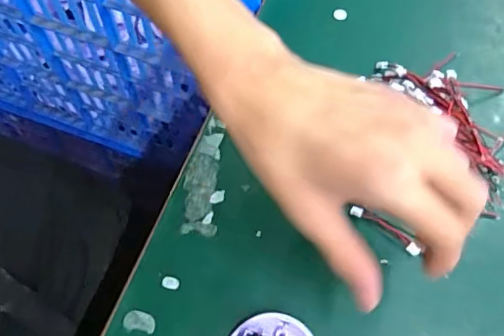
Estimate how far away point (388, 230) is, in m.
0.327
